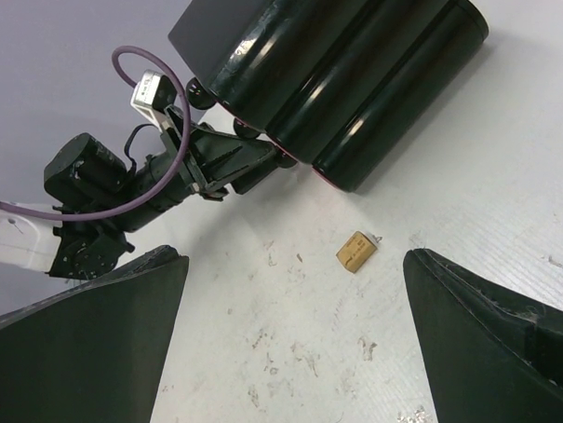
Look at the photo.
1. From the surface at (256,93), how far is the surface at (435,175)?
About 17.3 centimetres.
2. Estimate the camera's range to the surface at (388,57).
About 31.4 centimetres.
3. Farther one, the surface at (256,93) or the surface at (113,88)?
The surface at (113,88).
